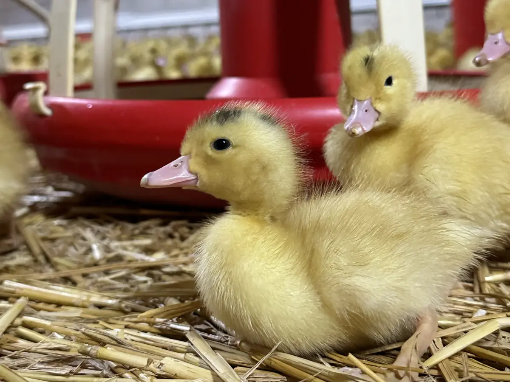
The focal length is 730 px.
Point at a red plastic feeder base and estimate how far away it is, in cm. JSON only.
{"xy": [151, 139], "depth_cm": 40.7}
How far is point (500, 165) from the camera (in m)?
0.301
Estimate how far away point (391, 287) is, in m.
0.256
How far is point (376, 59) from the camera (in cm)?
30.9
